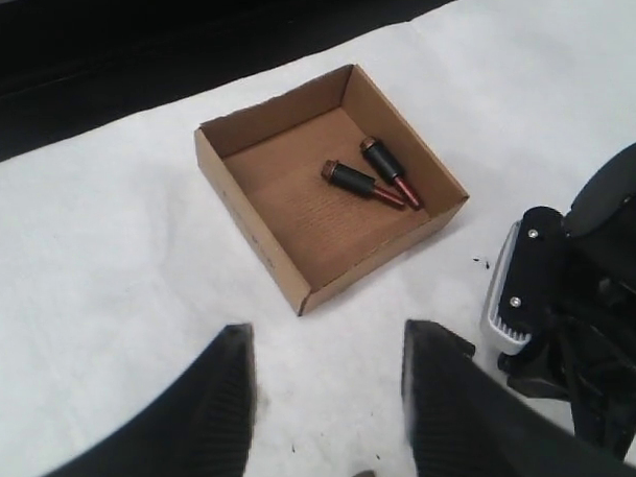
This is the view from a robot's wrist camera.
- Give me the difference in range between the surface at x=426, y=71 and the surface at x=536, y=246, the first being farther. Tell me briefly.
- 8.1 inches behind.
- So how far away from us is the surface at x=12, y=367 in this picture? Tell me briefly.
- Around 13.2 inches.
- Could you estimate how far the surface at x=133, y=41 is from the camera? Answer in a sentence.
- I'd estimate 18.1 inches.
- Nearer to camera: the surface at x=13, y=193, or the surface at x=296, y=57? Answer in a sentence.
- I'd say the surface at x=13, y=193.
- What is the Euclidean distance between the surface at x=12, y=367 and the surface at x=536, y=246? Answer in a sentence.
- It comes to 12.9 inches.
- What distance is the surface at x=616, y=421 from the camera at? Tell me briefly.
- 9.7 inches or so.
